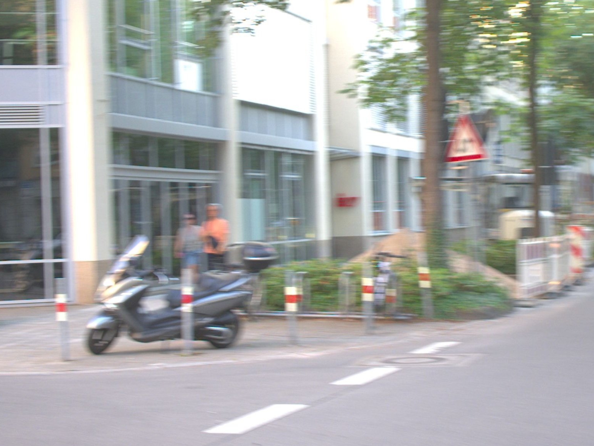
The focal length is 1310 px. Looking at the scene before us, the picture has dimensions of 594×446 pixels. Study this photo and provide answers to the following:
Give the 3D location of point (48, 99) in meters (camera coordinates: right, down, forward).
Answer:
(-4.18, -2.06, 22.17)

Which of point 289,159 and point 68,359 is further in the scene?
point 289,159

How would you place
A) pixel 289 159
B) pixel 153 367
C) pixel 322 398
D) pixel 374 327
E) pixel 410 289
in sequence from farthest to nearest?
1. pixel 289 159
2. pixel 410 289
3. pixel 374 327
4. pixel 153 367
5. pixel 322 398

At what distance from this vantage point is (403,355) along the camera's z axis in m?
14.5

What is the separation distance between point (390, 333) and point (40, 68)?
8401 millimetres

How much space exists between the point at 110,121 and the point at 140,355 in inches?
312

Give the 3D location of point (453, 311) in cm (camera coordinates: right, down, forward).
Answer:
(228, 129, 1915)

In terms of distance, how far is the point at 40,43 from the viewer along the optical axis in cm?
2367

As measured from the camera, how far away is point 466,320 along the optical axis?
1879 centimetres

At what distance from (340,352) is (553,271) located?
897 cm

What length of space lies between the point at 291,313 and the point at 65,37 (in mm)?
10934

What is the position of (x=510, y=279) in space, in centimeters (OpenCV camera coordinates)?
(396, 105, 2435)

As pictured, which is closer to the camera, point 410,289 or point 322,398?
point 322,398

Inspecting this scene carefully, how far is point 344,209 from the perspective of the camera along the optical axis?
127 feet

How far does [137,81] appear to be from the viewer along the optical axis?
2413 cm

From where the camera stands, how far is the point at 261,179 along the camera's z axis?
34.0 metres

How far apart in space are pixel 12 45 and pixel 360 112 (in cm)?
1370

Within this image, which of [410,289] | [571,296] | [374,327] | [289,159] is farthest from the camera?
[289,159]

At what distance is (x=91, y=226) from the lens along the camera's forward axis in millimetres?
22336

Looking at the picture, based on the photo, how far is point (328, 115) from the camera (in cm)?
3429

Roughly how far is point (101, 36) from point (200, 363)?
9273mm

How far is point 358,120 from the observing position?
126 feet
